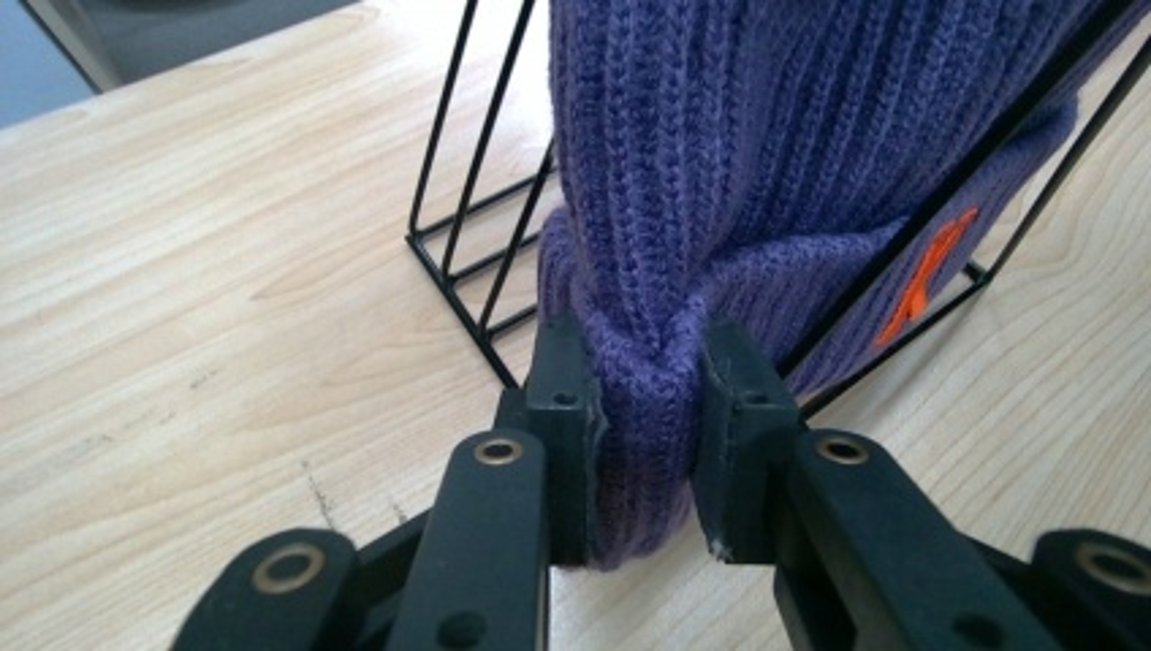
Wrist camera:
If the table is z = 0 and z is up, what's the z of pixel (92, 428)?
0 mm

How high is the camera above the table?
200 mm

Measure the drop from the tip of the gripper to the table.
99 mm

